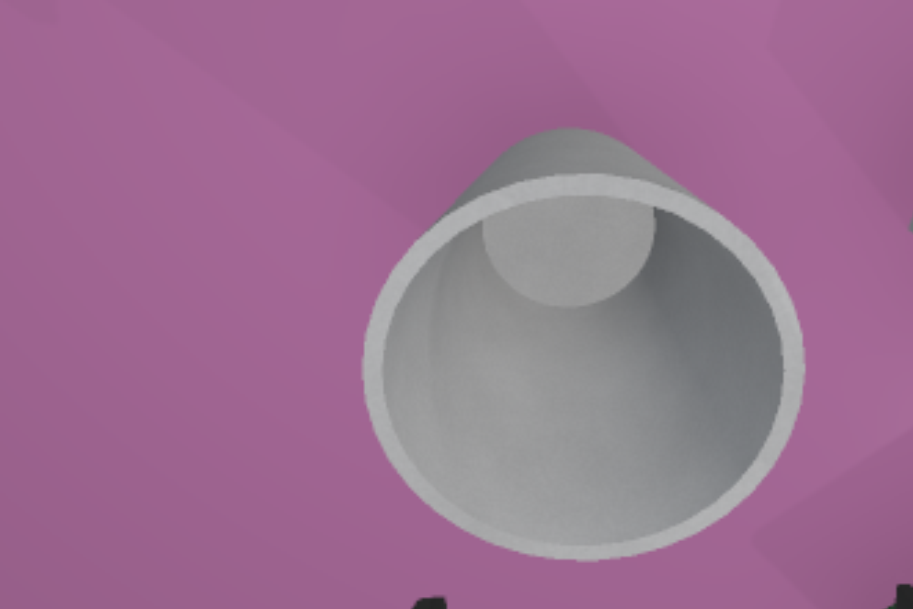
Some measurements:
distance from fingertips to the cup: 5.9 cm
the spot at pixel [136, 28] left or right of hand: left
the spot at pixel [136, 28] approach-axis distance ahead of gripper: 7.7 cm
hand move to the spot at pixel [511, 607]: left by 2.3 cm; down by 7.1 cm; forward by 9.1 cm
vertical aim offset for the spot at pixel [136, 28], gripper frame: up by 9.1 cm
